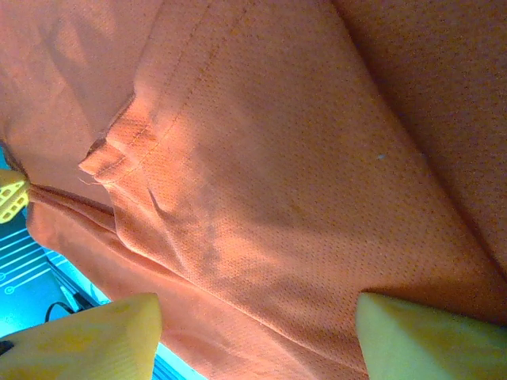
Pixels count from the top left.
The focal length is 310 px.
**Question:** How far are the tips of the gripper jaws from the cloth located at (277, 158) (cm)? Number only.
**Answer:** 4.5

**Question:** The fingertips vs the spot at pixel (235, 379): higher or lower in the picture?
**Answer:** higher

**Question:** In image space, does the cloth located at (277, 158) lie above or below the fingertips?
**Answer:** above

